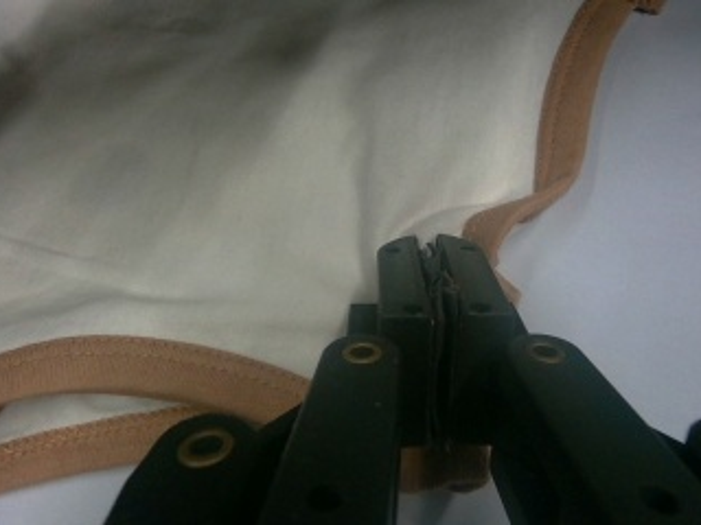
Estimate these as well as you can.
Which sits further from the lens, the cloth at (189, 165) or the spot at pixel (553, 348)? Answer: the cloth at (189, 165)
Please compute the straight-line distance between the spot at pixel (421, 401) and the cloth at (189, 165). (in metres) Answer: 0.089 m
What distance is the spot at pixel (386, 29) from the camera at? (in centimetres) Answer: 14.5 cm
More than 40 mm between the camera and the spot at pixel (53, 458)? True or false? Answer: true
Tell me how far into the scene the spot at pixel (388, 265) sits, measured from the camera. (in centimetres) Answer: 9.5 cm
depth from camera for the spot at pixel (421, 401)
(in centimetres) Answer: 8.1 cm
